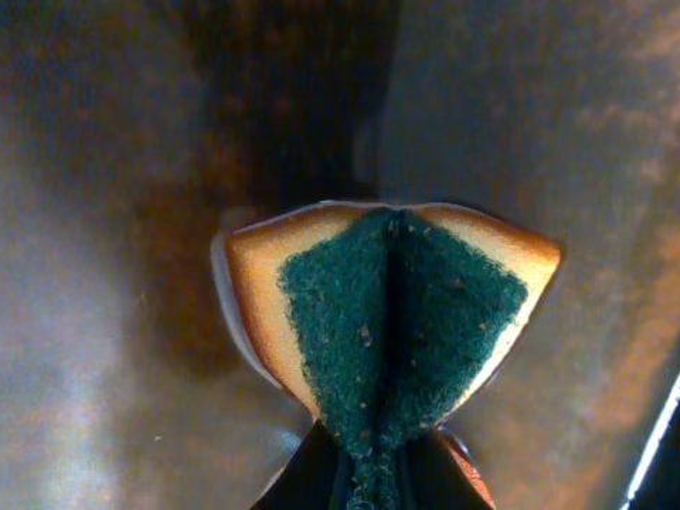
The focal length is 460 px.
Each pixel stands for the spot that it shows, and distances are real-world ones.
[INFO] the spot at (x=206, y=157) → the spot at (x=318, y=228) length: 2.1 cm.
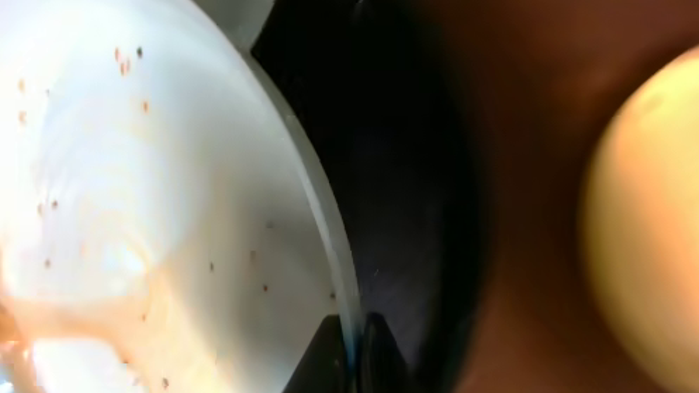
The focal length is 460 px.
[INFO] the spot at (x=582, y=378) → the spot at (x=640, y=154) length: 12.1 cm.
